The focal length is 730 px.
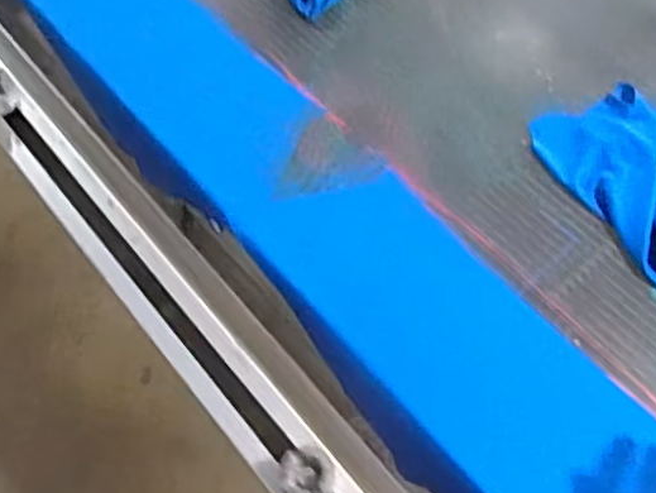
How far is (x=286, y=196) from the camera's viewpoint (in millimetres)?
686

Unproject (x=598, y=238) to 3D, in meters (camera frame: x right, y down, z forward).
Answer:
(0.244, -0.008, 0.654)

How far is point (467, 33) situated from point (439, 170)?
0.183 meters

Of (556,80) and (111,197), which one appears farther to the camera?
(556,80)

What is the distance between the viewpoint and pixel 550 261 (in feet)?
2.129

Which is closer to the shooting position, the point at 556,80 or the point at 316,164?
the point at 316,164

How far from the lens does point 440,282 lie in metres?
0.641

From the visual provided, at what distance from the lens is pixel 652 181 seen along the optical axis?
0.665 m

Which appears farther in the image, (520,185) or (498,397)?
(520,185)

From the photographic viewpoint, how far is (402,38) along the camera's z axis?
0.764 m

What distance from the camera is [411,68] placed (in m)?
0.744

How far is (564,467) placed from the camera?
1.858 ft

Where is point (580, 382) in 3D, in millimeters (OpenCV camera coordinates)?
(206, 110, 595)

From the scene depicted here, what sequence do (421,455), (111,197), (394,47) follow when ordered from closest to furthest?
(421,455)
(111,197)
(394,47)

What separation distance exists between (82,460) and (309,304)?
34.39 inches

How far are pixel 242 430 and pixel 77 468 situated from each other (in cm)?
89.1

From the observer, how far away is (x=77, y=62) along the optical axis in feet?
2.515

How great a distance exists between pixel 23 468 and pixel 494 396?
1.023 metres

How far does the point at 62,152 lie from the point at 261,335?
256 mm

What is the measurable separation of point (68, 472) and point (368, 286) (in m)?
0.913

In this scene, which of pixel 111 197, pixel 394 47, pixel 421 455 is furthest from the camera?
pixel 394 47

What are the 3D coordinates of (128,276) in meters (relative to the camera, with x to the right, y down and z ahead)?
(-0.168, 0.025, 0.620)

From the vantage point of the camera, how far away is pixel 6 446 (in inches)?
52.56
